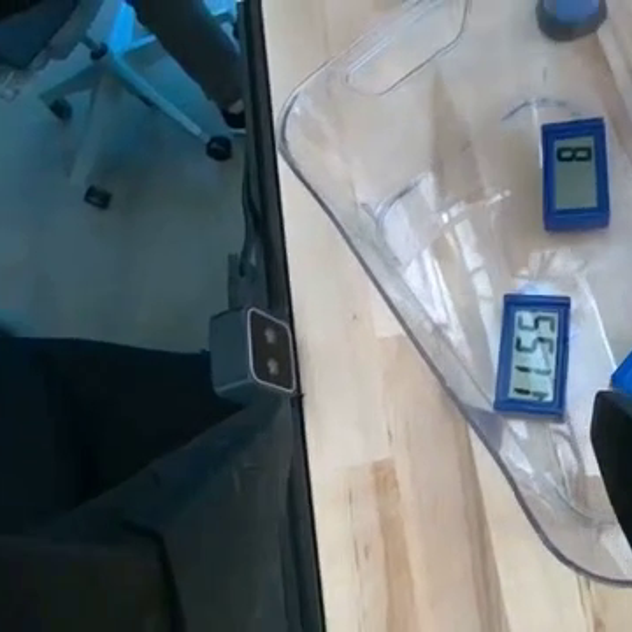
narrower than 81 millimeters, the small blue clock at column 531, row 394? yes
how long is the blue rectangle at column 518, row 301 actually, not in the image Looks like 61 millimeters.
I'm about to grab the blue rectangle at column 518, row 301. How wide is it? About 34 millimeters, judging by the image.
